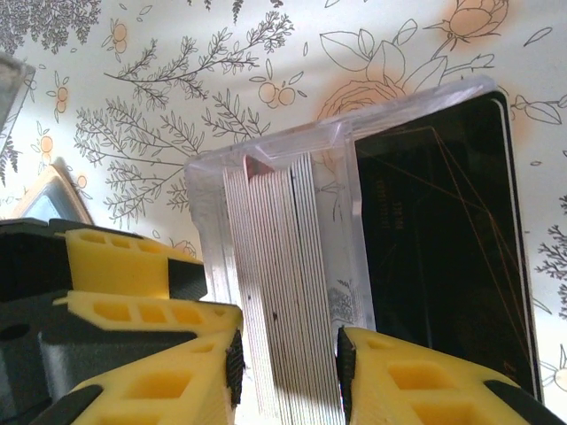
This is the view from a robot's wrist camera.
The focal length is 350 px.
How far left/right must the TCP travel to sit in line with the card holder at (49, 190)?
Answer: 16.2 centimetres to the left
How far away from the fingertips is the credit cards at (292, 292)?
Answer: ~1.6 centimetres
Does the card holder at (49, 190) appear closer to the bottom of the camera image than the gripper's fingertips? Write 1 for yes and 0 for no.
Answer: 0
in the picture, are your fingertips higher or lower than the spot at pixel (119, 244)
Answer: lower
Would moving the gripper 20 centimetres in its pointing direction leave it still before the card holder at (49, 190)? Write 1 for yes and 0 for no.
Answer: 0
